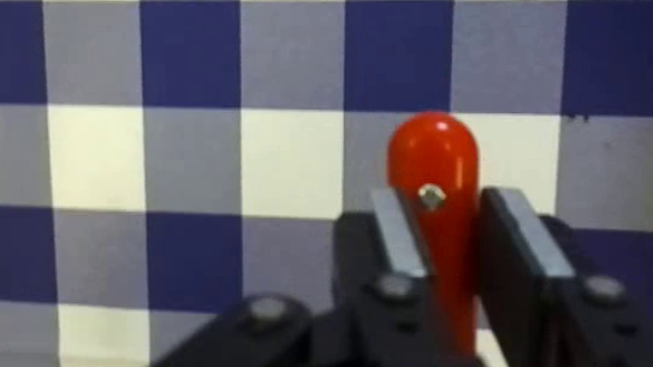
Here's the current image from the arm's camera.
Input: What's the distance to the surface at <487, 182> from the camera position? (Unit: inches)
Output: 13.6 inches
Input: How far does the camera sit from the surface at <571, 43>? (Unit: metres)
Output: 0.330 metres
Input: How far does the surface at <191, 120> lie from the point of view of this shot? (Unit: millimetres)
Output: 354 millimetres
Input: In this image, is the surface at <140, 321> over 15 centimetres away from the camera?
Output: Yes
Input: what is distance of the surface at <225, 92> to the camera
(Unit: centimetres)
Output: 35.0 centimetres
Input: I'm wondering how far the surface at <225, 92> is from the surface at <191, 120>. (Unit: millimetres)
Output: 19 millimetres
